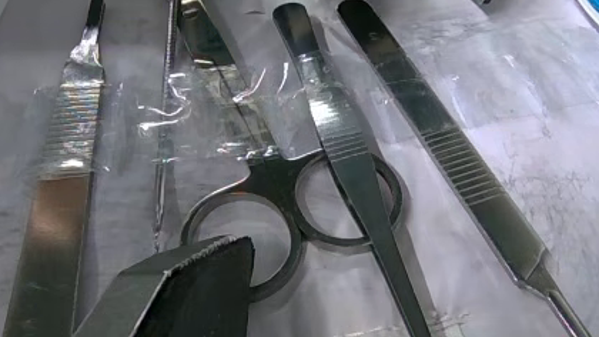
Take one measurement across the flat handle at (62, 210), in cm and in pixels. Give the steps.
Actual size ≈ 1.1 cm
Edge pixels: (30, 204), (88, 216)
Apparent size = √((88 - 30)² + (216 - 204)²) = 59 px
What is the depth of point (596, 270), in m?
0.11
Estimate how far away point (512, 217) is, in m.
0.12
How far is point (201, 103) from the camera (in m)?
0.14
